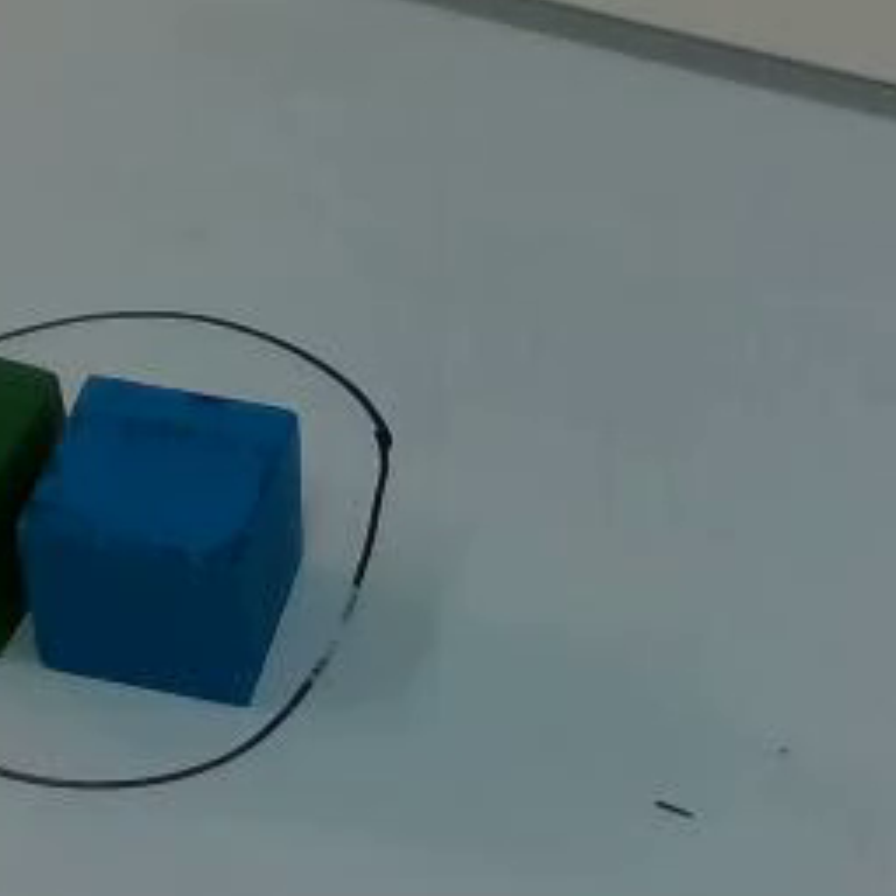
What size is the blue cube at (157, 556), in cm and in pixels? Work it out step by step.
Actual size ~ 6.7 cm
Endpoints: (136, 684), (186, 394)
Size in the image = sqrt((186 - 136)**2 + (684 - 394)**2) = 294 px
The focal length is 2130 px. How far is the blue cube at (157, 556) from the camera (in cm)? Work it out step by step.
Distance from the camera = focal length * actual size / size in the image = 2130 * 6.7 / 294 = 48.5 cm
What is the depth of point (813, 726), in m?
0.490
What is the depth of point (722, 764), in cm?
48.2
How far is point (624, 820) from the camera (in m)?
0.471
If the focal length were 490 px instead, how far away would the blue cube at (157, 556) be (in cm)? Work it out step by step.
Distance from the camera = focal length * actual size / size in the image = 490 * 6.7 / 294 = 11.2 cm
